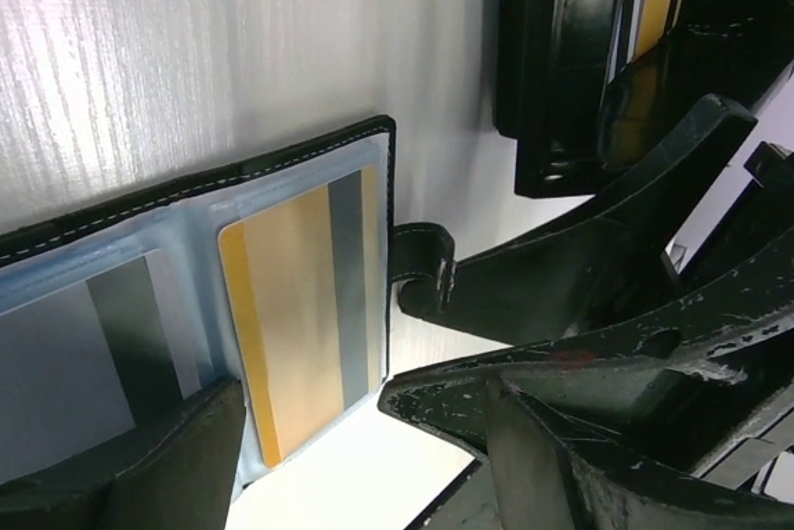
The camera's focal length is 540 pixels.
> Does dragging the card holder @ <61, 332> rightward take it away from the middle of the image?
no
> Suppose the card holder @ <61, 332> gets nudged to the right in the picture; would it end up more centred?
yes
